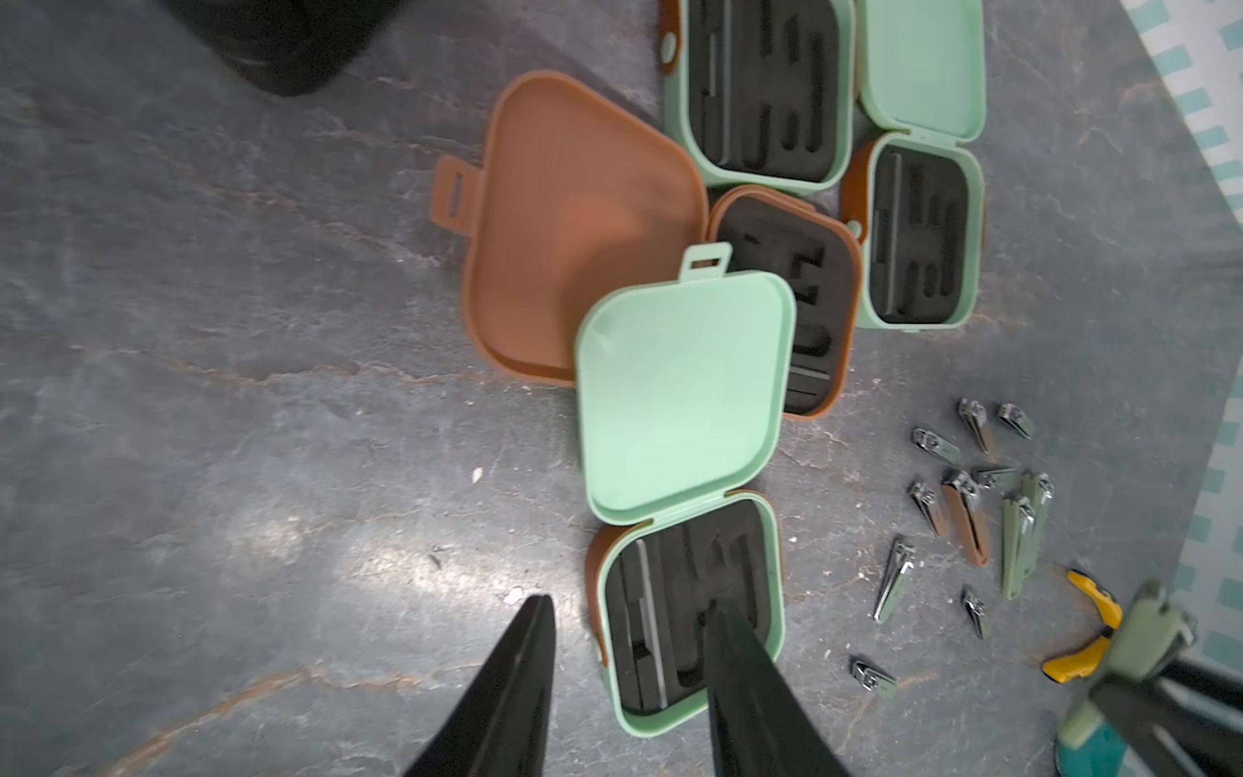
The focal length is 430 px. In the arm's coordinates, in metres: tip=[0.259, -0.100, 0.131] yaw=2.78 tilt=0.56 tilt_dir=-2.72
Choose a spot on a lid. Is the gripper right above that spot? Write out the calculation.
Lid: pixel (683, 349)
Spot straight below the gripper: (522, 472)
Offset right in the image: about 0.063 m
Offset up in the image: about 0.054 m
Image right, in the arm's axes = (cos(yaw), sin(yaw)) = (cos(2.78), sin(2.78)) = (-0.935, 0.354)
Image up, in the arm's axes = (-sin(yaw), cos(yaw)) = (-0.354, -0.935)
Move = offset right * image right + offset up * image up = 0.063 * (-0.935, 0.354) + 0.054 * (-0.354, -0.935) = (-0.078, -0.028) m
New position = tip + move = (0.259, -0.100) + (-0.078, -0.028) = (0.181, -0.128) m
Length of the move = sqrt((-0.078)^2 + (-0.028)^2) = 0.083 m
Lined up (within 0.02 m)? 0.083 >= 0.02, so no
